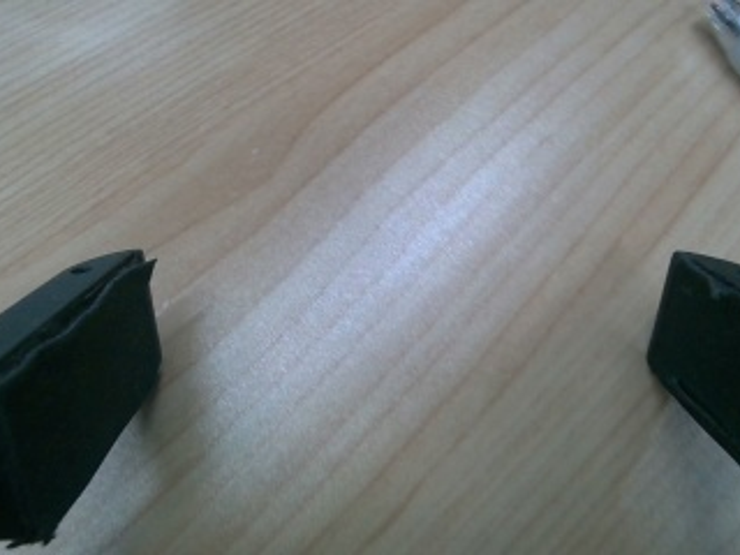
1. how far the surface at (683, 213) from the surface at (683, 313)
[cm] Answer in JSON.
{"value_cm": 4.2}
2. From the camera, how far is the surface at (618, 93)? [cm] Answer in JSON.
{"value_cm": 12.2}
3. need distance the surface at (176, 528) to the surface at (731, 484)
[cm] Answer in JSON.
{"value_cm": 9.9}
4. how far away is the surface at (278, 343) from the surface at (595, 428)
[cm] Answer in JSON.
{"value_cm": 6.2}
